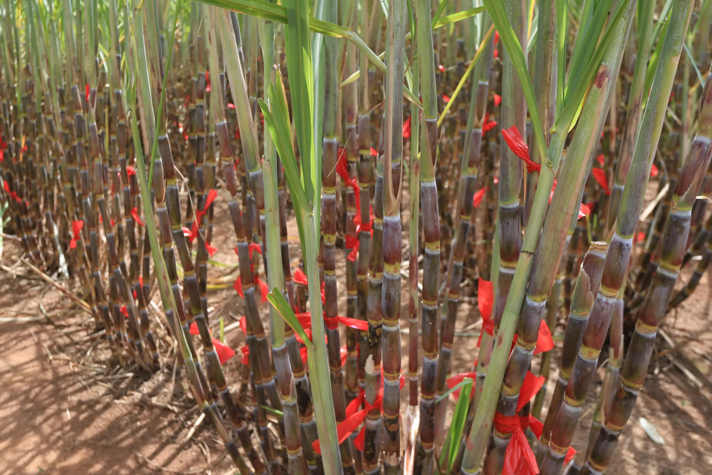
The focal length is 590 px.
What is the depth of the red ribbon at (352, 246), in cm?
77.4
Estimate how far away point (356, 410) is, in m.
0.602
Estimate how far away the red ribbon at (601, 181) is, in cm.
113.8
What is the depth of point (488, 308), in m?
0.520
